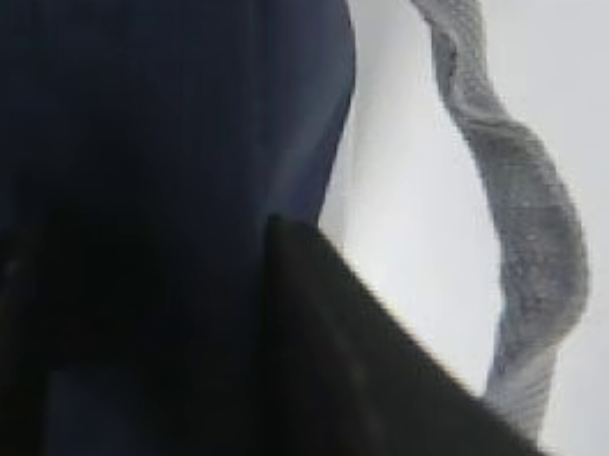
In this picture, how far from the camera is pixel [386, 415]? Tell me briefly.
That's 8.6 cm.
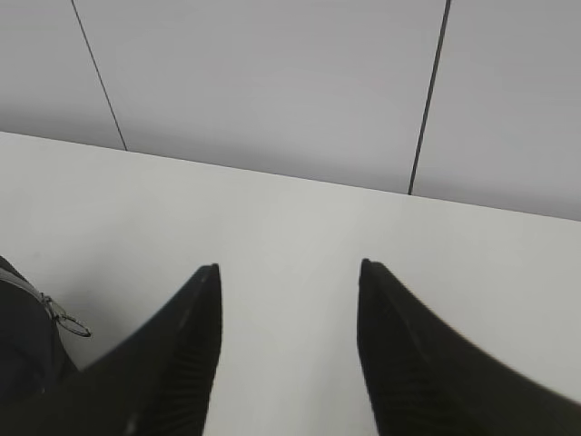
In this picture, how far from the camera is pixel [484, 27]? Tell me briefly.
That's 38.9 cm.
